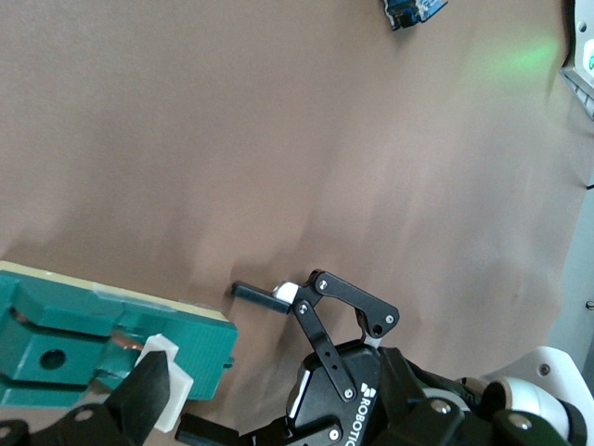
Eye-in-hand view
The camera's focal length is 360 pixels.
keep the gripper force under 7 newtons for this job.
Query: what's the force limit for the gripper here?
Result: the gripper force should stay under 7 newtons.
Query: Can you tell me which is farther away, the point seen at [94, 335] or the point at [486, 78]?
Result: point at [486, 78]
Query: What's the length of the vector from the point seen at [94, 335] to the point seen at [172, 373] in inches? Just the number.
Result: 1.5
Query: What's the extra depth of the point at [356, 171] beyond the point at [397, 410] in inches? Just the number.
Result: 6.3
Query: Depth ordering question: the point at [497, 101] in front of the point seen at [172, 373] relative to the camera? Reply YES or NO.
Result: NO
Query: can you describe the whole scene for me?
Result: a mostly bare brown surface fills the view, with a patch of green light near the upper right. a black robotic gripper comes in from the bottom, next to a teal object with a pale yellow top edge and a white piece by it. part of a small blue item shows at the top, and a grey and black object is cut off at the right edge.
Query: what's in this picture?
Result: a black robot gripper is over a brown, paper-like surface, with a teal block-shaped object at the lower left and a few other items at the edges.
